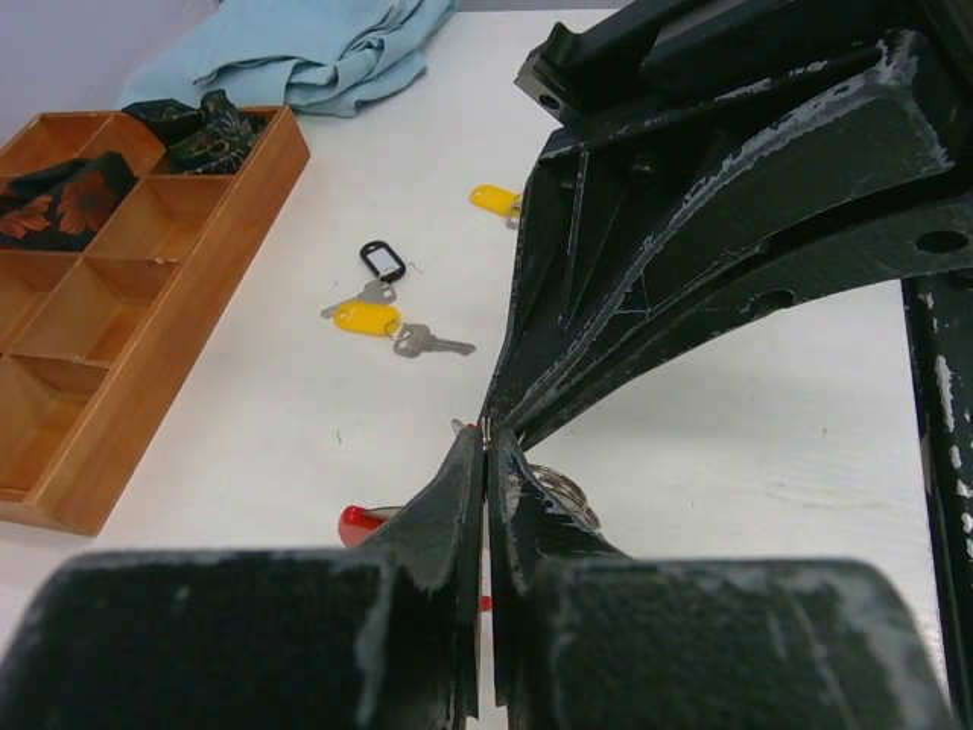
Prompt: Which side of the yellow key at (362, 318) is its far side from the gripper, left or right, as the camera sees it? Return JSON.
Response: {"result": "left"}

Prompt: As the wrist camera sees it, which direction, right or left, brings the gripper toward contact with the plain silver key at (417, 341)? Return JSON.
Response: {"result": "left"}

